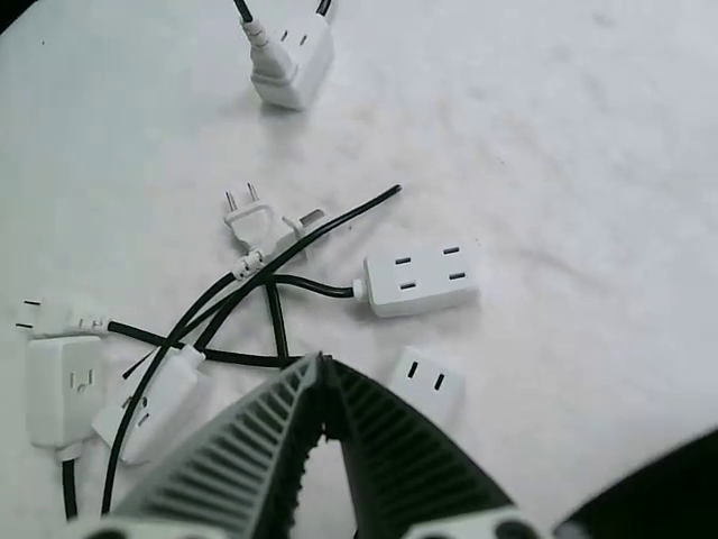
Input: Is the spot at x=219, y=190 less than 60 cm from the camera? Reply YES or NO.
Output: YES.
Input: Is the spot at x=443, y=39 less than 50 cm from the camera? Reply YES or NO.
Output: YES.
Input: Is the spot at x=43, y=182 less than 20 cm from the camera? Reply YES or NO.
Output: NO.
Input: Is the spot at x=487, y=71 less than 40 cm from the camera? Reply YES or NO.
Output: YES.
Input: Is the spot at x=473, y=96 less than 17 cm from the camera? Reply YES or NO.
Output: NO.
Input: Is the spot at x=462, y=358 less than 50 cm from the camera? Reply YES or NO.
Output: YES.
